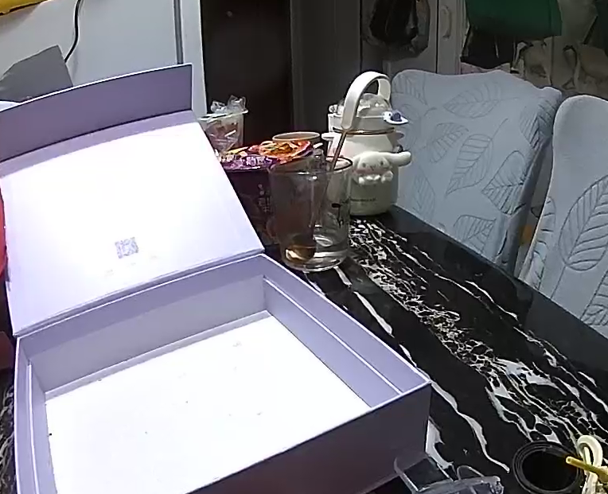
- depth to the box lid located at (126, 247): 0.401 metres
- depth to point (258, 74): 3.771 metres
- depth to point (167, 11): 0.960 metres
- depth to point (160, 231): 0.416 metres
- depth to point (221, 362): 0.370 metres
